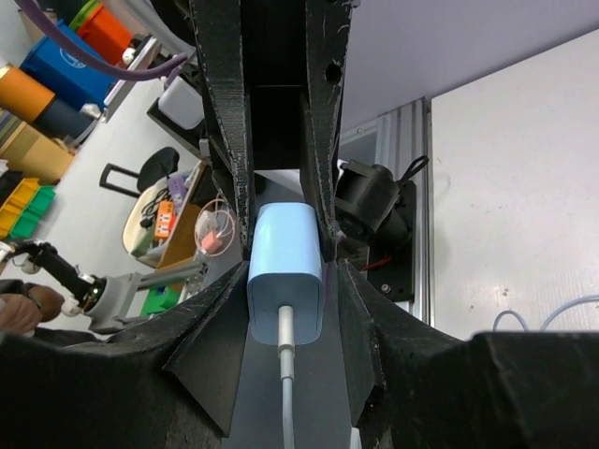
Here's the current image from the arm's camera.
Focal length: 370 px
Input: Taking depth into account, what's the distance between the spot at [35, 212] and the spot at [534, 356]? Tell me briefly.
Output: 2.244 m
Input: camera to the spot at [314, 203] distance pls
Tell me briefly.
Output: I'd say 0.158 m.
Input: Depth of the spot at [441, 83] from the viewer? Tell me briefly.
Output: Somewhere near 0.659 m.
